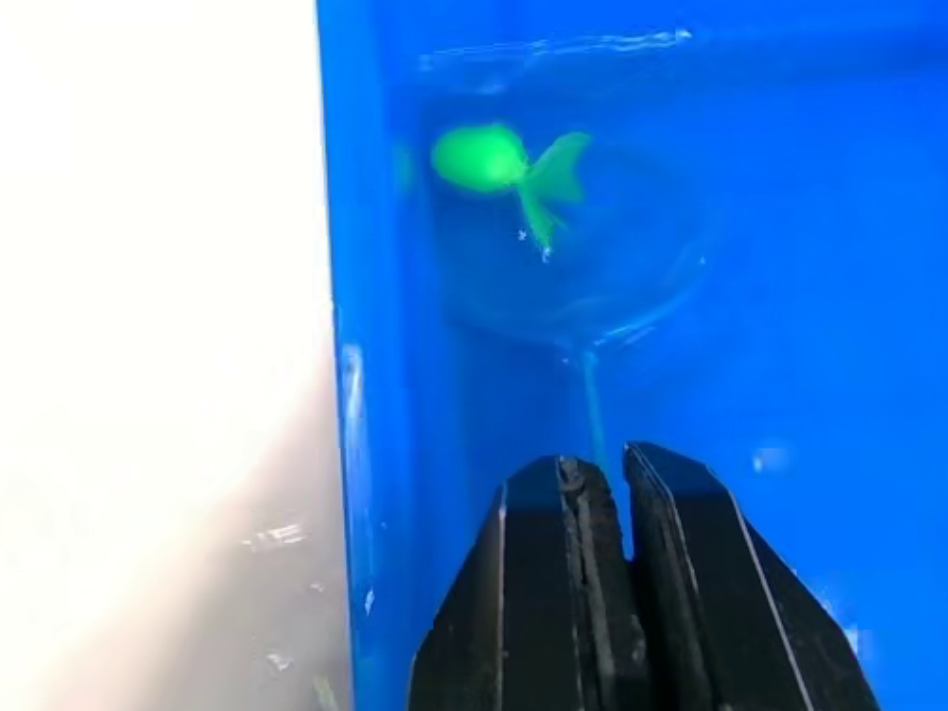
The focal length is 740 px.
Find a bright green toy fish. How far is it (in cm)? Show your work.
Pixel: (485, 161)
Endpoints: (474, 127), (577, 201)
Size in the image = sqrt((577 - 474)**2 + (201 - 127)**2) = 127 px
True size ~ 3.1 cm
Depth = focal length * true size / size in the image = 740 * 3.1 / 127 = 18.1 cm
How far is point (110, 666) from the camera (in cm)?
15.7
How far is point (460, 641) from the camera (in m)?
0.06
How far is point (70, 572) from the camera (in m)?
0.16
